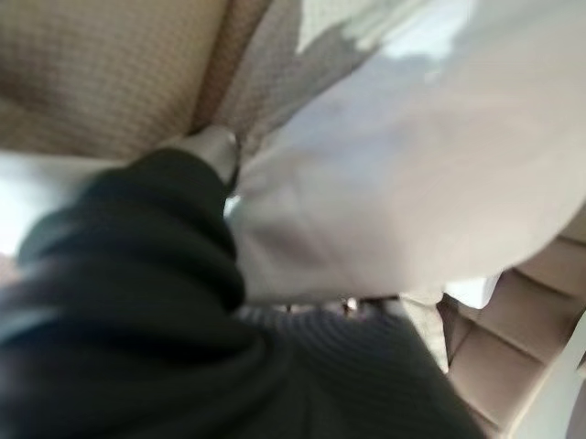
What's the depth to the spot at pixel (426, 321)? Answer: 78.4 cm
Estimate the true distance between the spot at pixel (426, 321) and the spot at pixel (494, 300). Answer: 20.2 cm
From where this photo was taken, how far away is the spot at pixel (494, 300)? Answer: 77.3 cm
